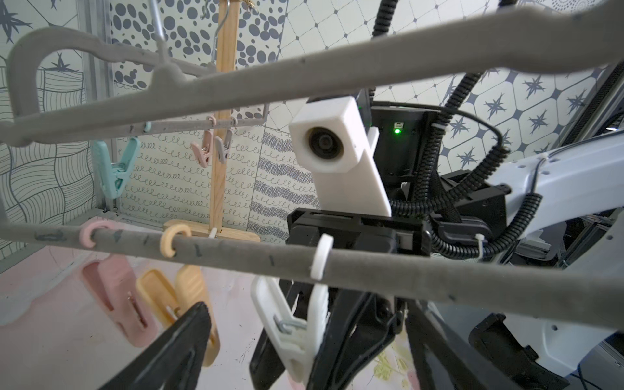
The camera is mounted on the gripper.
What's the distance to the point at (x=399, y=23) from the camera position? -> 40.9 centimeters
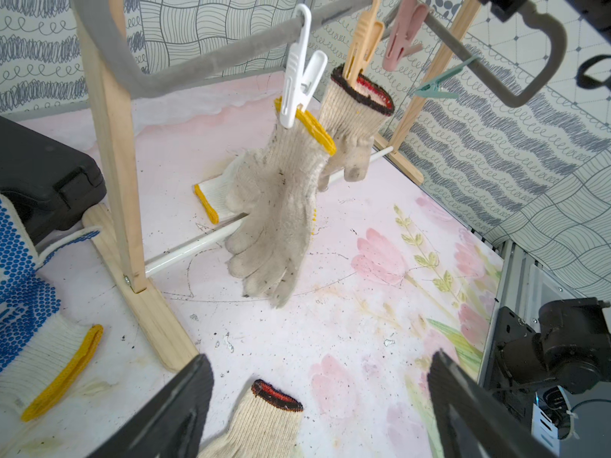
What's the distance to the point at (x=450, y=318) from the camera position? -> 41.7 centimeters
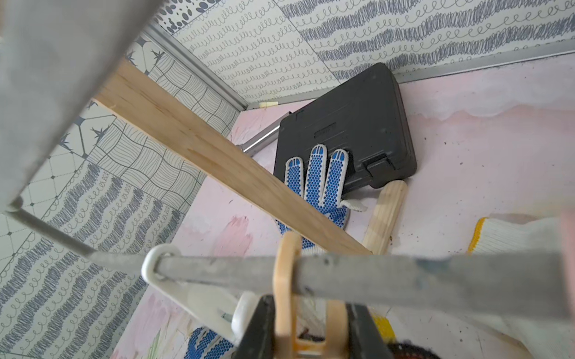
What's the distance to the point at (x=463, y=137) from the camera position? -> 39.5 centimeters
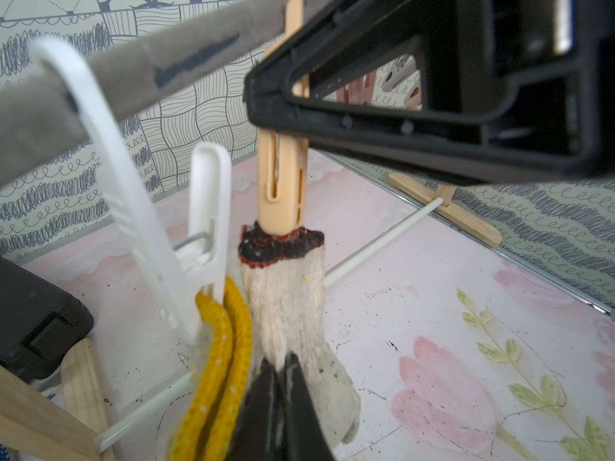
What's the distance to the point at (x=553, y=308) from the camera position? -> 39.1 centimeters
